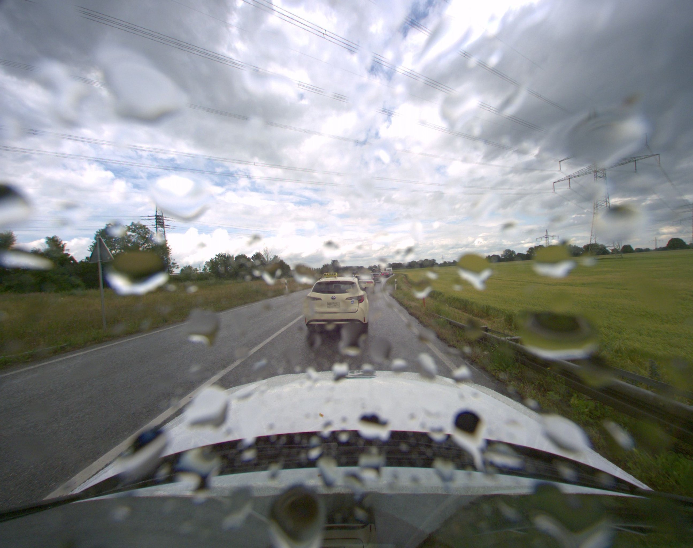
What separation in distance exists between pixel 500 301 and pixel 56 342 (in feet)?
59.8

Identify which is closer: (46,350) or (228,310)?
(46,350)

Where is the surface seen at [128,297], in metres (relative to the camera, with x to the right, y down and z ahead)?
(-19.76, 2.18, 22.99)

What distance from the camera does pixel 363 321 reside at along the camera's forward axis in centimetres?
631

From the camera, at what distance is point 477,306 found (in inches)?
540

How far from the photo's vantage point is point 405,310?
34.0 feet

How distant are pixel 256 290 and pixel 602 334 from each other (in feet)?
83.6

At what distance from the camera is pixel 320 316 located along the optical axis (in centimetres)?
640

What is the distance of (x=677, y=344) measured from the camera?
258 inches

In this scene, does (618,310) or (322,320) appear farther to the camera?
(618,310)

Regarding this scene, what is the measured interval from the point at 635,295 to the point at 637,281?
11149 mm

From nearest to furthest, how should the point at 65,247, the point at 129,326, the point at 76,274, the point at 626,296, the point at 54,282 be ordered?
the point at 129,326
the point at 626,296
the point at 54,282
the point at 65,247
the point at 76,274

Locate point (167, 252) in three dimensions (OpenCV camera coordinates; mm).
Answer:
(-37684, -3912, 53113)

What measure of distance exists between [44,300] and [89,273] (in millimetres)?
34696

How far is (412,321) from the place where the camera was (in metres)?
8.08

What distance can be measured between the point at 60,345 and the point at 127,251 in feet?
167

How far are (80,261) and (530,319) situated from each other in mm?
66125

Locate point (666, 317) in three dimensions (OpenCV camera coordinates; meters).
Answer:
(11.48, 1.63, 9.45)

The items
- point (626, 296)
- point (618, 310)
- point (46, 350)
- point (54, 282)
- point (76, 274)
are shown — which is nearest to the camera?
point (46, 350)

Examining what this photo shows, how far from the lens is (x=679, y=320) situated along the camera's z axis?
29.9 feet

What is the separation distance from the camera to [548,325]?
8.71 m

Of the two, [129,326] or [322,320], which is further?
[129,326]

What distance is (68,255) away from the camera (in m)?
39.2
